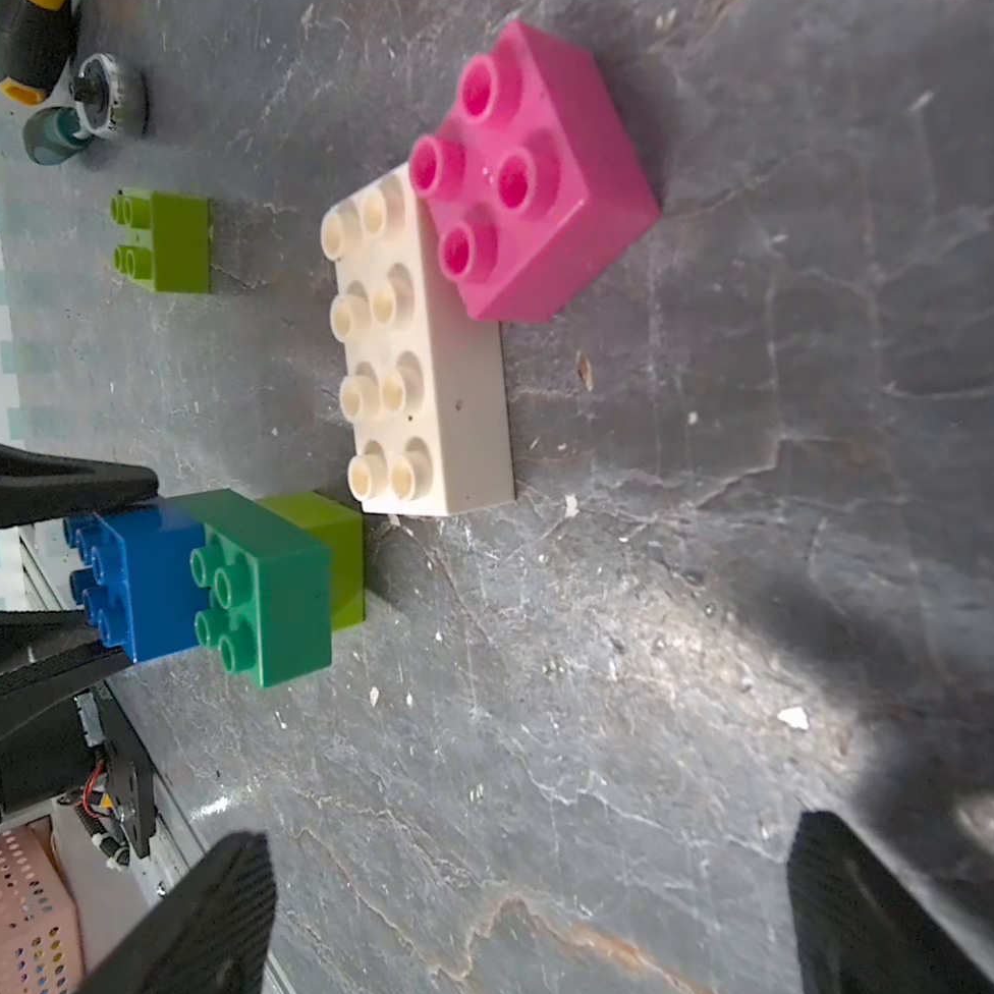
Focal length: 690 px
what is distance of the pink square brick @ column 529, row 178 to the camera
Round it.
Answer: approx. 10 centimetres
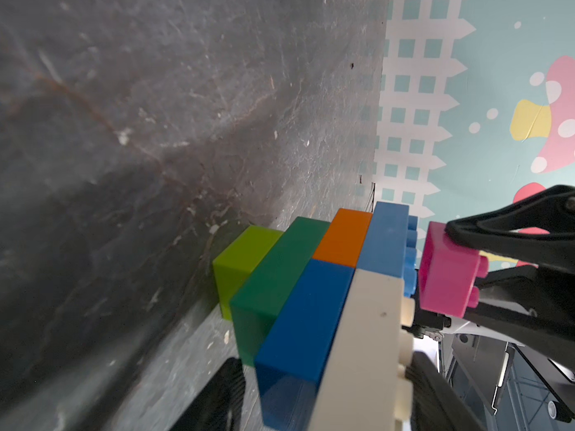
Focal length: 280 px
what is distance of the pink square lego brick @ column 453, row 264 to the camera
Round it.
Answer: approx. 13 centimetres
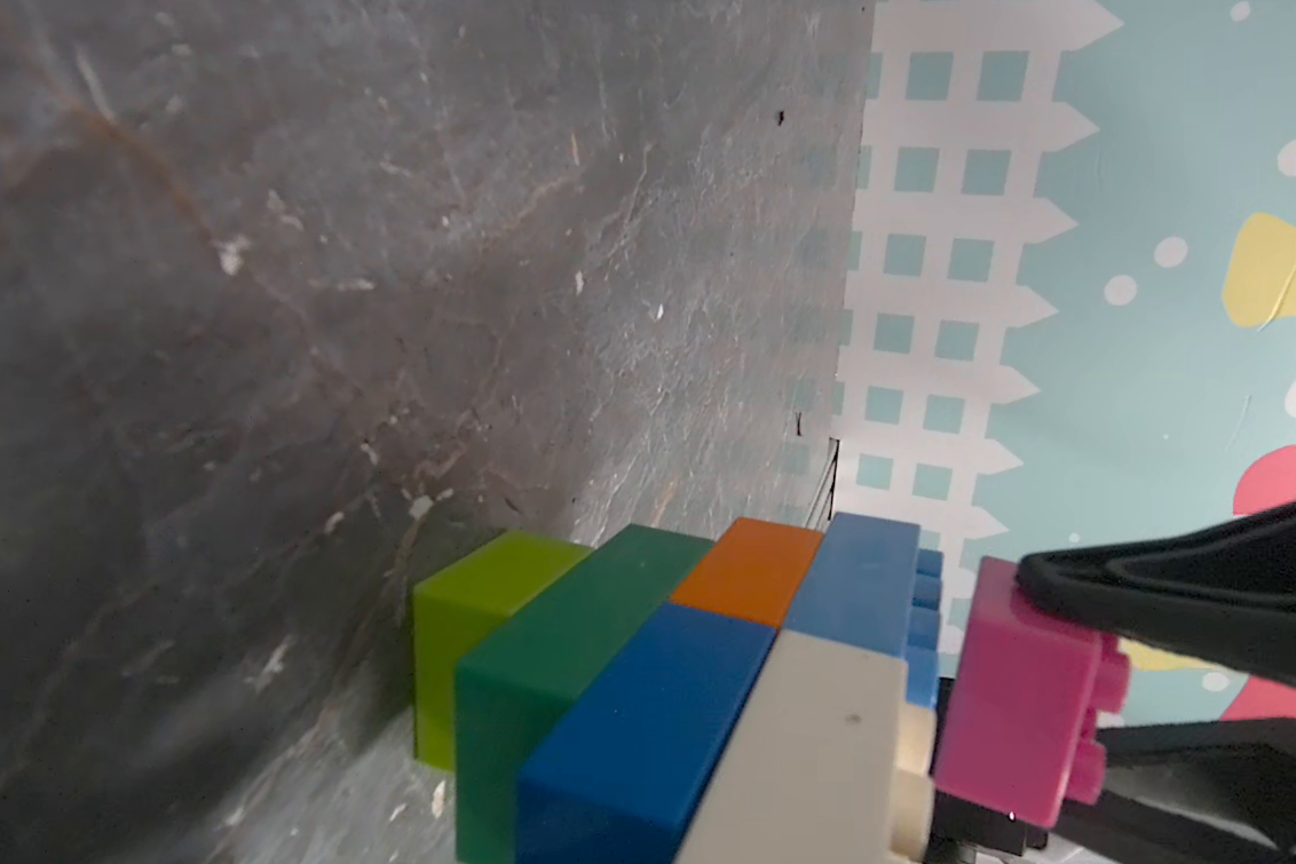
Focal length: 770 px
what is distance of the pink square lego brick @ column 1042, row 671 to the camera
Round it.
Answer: approx. 13 centimetres
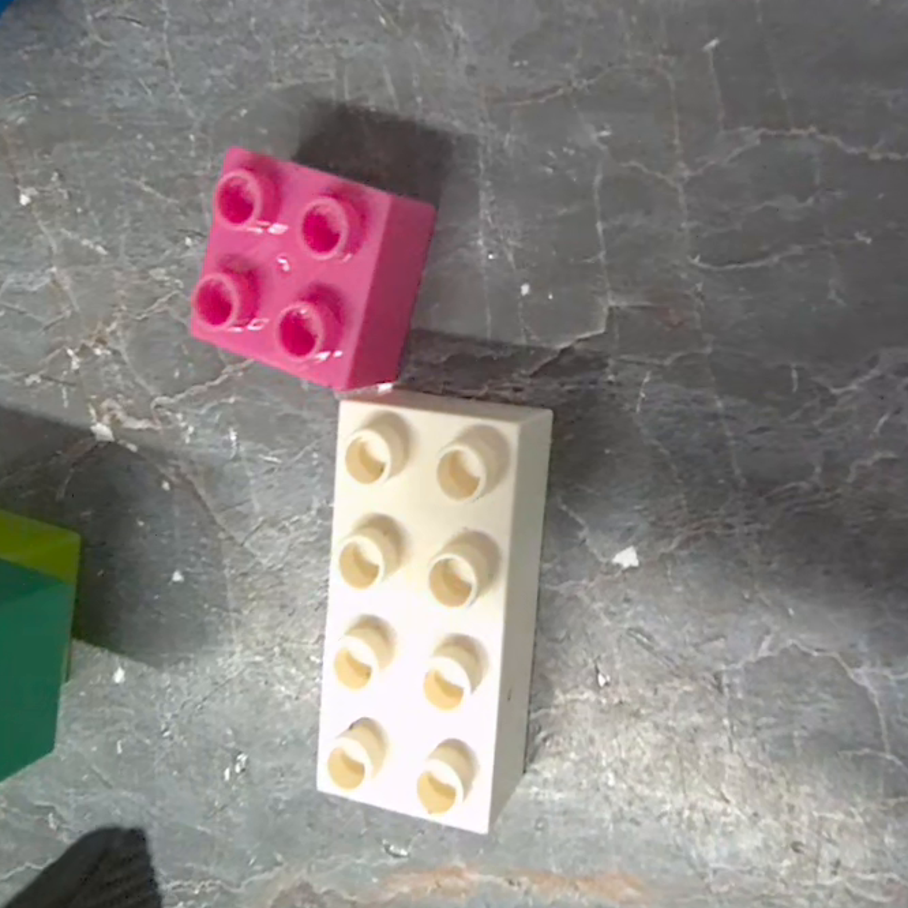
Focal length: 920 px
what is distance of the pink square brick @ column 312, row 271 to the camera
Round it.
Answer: approx. 15 centimetres
